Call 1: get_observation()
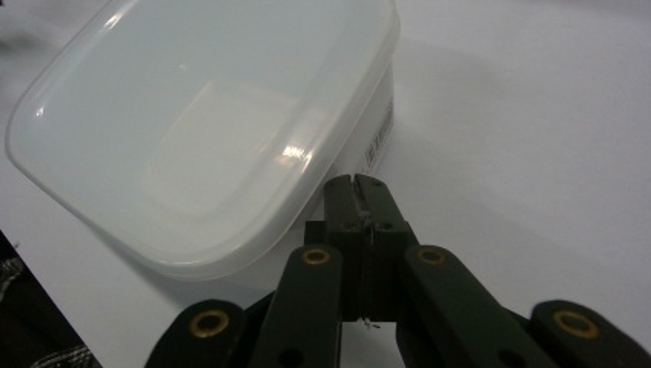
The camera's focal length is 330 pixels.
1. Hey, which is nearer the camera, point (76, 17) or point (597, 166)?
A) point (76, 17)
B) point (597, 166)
B
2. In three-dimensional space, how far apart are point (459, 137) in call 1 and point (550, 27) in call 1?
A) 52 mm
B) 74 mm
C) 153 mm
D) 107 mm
B
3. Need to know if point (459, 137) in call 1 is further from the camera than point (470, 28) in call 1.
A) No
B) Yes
A
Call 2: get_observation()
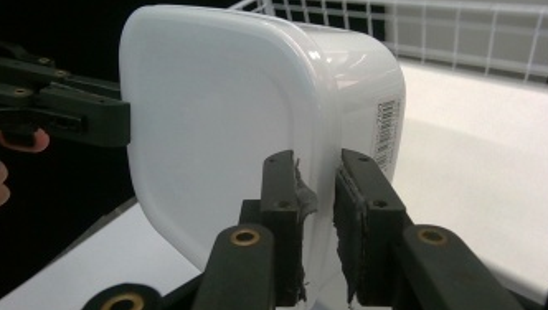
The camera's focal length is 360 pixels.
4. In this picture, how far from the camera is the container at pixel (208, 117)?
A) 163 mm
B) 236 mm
A
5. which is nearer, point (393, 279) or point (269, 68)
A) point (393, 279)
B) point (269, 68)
A
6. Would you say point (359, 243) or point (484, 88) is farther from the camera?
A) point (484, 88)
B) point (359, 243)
A
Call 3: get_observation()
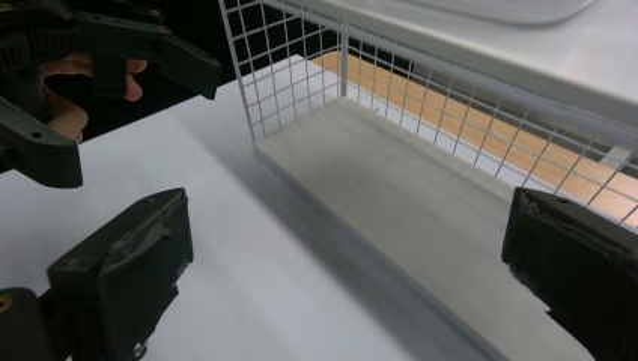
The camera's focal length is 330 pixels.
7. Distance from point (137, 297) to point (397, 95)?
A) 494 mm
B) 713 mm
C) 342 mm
A
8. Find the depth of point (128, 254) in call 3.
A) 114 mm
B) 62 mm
B
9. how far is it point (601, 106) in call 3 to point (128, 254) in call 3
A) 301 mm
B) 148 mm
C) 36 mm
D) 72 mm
B
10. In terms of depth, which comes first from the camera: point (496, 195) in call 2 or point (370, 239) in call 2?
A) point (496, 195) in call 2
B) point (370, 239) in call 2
B
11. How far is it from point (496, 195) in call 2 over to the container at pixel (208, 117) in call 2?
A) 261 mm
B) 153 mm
B
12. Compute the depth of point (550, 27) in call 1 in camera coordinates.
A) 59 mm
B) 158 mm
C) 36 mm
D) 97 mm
B
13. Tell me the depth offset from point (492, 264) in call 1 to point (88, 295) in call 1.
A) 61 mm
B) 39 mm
B
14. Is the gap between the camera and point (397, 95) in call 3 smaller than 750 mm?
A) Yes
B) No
A
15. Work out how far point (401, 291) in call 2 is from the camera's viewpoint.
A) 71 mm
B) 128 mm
A
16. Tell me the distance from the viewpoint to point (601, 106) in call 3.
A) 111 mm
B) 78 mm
A
